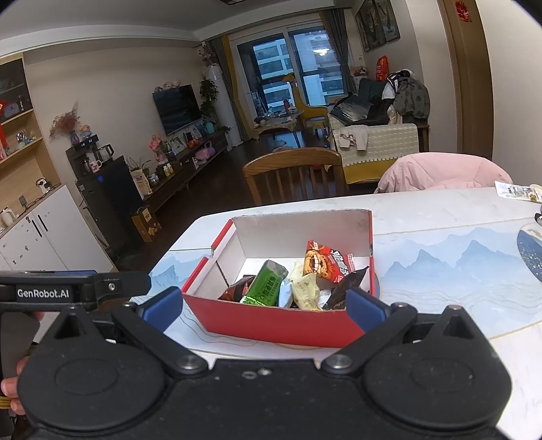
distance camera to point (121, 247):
2.269 meters
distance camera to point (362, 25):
2.651 meters
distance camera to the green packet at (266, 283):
0.397 meters
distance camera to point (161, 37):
2.753 meters
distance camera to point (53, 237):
1.440 meters
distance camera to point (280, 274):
0.422 meters
